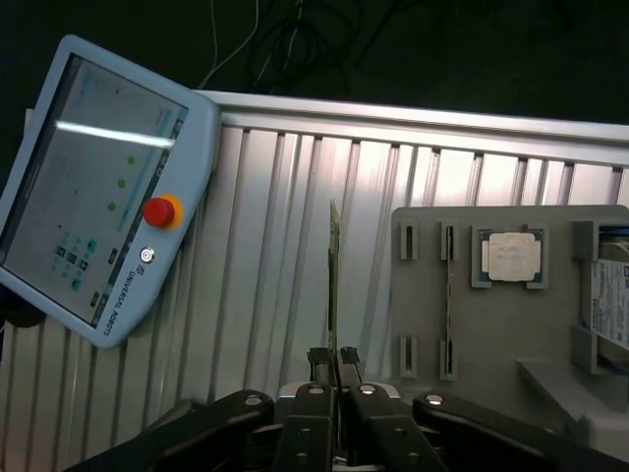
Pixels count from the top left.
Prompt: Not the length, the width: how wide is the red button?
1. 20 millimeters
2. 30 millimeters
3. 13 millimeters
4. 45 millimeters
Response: 2

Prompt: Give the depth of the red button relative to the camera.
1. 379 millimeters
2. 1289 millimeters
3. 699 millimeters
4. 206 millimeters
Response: 1

